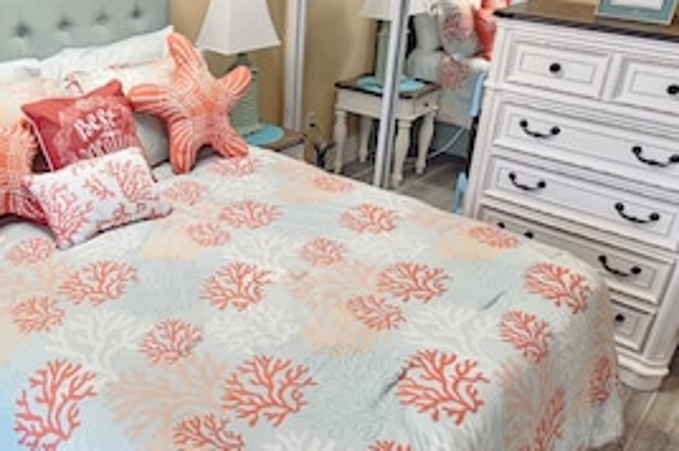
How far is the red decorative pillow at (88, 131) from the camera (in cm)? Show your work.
Endpoints: (34, 139), (133, 111)
Real size ≈ 31.4 cm
Size in pixels = √((133 - 34)² + (139 - 111)²) = 103 px
Focal length ≈ 660 px
Depth = focal length · real size / size in pixels = 660 · 31.4 / 103 = 201.2 cm
